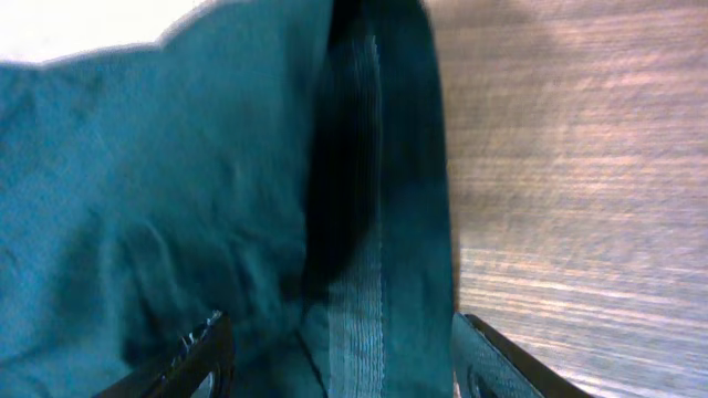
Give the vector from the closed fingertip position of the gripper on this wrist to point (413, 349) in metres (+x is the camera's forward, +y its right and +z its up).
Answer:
(0.043, 0.024, -0.024)

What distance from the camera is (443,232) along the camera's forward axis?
13.8 cm

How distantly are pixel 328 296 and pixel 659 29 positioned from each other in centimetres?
15.3

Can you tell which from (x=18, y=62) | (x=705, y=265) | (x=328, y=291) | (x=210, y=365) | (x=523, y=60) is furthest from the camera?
(x=18, y=62)

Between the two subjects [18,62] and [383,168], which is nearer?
[383,168]

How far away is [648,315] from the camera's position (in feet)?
0.363

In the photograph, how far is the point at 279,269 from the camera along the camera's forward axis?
0.527 ft

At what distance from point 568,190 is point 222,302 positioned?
0.495ft

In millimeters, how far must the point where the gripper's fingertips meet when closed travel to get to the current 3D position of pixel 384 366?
59

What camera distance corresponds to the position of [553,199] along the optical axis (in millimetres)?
125

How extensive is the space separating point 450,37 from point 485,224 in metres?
0.077

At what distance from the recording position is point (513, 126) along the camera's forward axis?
0.133 meters

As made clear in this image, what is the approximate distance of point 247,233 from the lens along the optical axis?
0.534 ft

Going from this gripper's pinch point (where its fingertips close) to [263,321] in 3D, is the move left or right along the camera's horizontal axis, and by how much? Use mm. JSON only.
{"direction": "left", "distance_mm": 39}

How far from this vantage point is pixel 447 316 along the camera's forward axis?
5.28 inches

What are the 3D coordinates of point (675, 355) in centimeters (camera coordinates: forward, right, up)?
(10.7, 9.8, -4.7)

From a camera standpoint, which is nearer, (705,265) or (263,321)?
(705,265)

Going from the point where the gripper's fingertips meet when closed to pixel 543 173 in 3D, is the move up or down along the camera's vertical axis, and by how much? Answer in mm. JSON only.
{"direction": "up", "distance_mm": 44}

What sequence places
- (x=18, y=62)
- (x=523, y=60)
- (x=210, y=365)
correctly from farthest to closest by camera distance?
(x=18, y=62) > (x=523, y=60) > (x=210, y=365)

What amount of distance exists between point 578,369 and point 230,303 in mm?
140

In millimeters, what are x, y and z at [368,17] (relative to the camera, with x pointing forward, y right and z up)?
(157, 8, 79)

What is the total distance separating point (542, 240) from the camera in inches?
4.91

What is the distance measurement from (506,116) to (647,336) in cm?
8.4

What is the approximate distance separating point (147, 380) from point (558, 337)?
0.398ft

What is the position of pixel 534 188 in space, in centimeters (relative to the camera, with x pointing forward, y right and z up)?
(12.7, 6.6, 0.3)

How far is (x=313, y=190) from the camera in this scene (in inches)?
6.34

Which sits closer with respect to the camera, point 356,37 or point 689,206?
point 689,206
